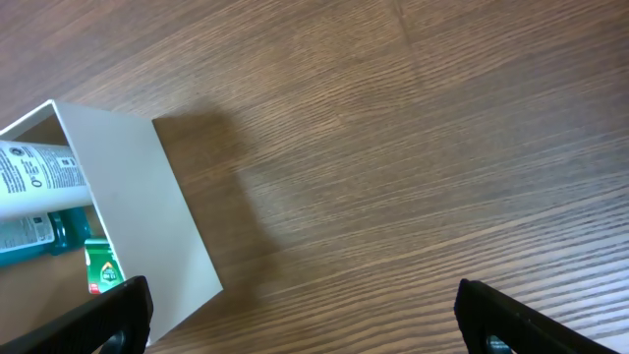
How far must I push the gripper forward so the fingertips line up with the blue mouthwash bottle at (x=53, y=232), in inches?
That'd be 6.9 inches.
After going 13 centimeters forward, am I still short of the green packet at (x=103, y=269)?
Yes
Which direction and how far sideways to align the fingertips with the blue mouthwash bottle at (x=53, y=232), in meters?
Close to 0.245 meters left.
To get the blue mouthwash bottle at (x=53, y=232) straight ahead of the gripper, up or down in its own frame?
It's down in the gripper's frame.
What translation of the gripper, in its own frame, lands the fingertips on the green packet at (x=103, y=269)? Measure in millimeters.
Move 201 millimeters left, 137 millimeters down and 166 millimeters forward.
